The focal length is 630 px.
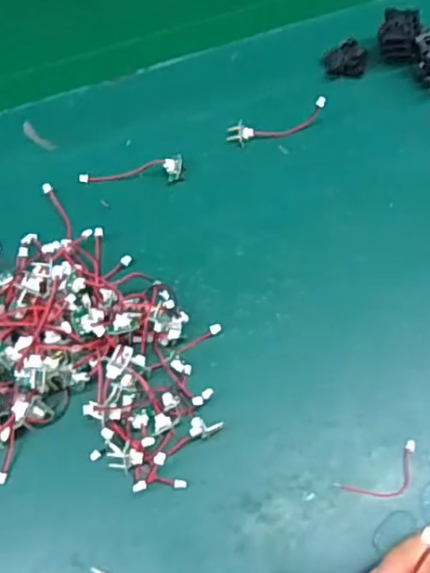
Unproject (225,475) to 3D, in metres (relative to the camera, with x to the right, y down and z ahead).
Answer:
(0.005, 0.091, 0.302)

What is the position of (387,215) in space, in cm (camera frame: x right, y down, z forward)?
(10.0, -4.1, 36.0)

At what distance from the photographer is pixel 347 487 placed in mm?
297

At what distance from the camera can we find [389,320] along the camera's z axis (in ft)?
1.087

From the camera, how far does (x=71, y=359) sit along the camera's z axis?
317mm

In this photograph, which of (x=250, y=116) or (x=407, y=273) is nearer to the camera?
(x=407, y=273)

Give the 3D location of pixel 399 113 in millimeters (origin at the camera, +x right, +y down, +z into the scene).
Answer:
(117, -109, 391)

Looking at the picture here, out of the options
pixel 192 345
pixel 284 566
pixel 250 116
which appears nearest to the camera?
pixel 284 566

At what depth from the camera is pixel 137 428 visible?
0.308m

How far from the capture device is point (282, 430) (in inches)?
12.24

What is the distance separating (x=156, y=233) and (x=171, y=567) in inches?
6.91

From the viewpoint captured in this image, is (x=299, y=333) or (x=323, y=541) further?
(x=299, y=333)

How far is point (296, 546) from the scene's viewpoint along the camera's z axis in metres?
0.290

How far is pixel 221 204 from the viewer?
0.372 m

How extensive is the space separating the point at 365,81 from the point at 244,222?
0.424 feet

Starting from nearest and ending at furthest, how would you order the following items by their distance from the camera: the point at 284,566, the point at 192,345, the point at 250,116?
the point at 284,566
the point at 192,345
the point at 250,116

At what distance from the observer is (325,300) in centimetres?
33.8

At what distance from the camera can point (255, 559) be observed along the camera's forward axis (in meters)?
0.288

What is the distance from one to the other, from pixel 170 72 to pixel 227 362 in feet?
0.671

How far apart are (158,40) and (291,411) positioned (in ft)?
0.912

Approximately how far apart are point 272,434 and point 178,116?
0.681 ft

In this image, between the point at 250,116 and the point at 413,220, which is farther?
the point at 250,116

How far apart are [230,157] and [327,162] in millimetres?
59
